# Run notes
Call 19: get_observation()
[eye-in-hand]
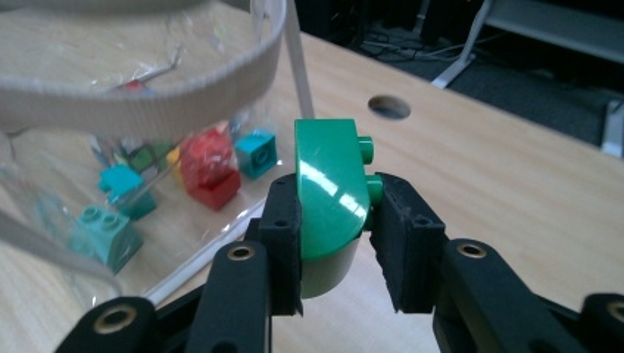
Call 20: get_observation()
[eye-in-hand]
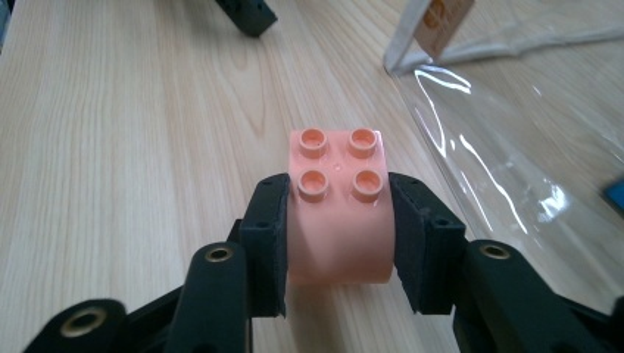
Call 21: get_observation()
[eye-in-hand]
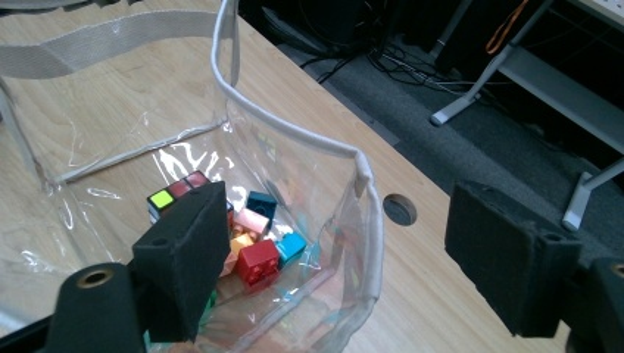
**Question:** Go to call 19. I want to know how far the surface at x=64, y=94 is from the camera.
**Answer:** 88 millimeters

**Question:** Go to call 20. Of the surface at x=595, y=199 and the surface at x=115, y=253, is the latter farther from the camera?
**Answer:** no

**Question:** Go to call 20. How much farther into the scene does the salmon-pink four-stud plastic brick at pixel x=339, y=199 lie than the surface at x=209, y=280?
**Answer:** 25 millimeters

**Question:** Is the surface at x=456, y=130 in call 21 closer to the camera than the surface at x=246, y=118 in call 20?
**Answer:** no

